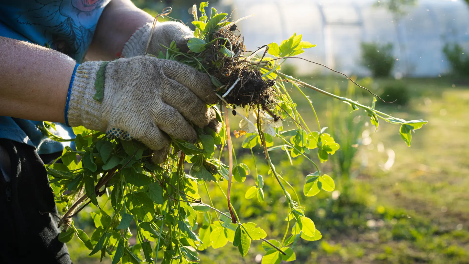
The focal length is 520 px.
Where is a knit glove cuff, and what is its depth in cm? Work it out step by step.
Position in the image: (85, 99)
Edges: (85, 62), (87, 128)
Span in pixels = √((87 - 85)² + (128 - 62)²) = 66 px
Physical span ≈ 8.8 cm
Distance = focal length × physical span / span in pixels = 520 × 8.8 / 66 = 69.3 cm
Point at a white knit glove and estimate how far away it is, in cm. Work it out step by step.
Position in the image: (143, 101)
Edges: (70, 95), (215, 102)
Span in pixels = √((215 - 70)² + (102 - 95)²) = 145 px
Physical span ≈ 19.5 cm
Distance = focal length × physical span / span in pixels = 520 × 19.5 / 145 = 69.9 cm
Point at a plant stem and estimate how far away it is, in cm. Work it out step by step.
Position in the image: (347, 100)
Edges: (277, 72), (406, 123)
Span in pixels = √((406 - 277)² + (123 - 72)²) = 139 px
Physical span ≈ 19.4 cm
Distance = focal length × physical span / span in pixels = 520 × 19.4 / 139 = 72.6 cm
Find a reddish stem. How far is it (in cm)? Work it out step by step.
Position in the image: (230, 163)
Edges: (224, 103), (234, 223)
Span in pixels = √((234 - 224)² + (223 - 103)²) = 120 px
Physical span ≈ 16.6 cm
Distance = focal length × physical span / span in pixels = 520 × 16.6 / 120 = 71.9 cm
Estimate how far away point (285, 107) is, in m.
0.79
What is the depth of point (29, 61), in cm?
67.6
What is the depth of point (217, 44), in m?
0.72
